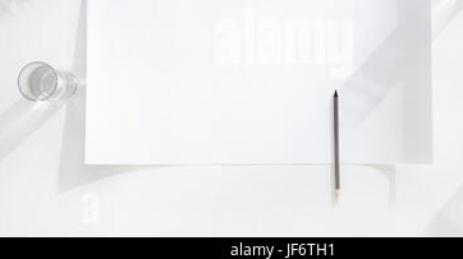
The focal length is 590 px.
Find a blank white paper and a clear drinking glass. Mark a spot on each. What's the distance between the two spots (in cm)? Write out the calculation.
Blank white paper: at (260, 41), depth ≈ 97.9 cm
Clear drinking glass: at (45, 82), depth ≈ 96.5 cm
Offset in the image plane ≈ 35.8 cm
Depth offset = 97.9 - 96.5 = 1.4 cm
Total distance = sqrt(offset in the image plane^2 + depth offset^2) = sqrt(35.8^2 + 1.4^2) = 35.8 cm
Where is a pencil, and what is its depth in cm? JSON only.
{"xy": [337, 147], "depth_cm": 97.0}
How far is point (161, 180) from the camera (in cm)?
99.7
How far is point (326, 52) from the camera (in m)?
0.980
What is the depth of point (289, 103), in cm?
98.0
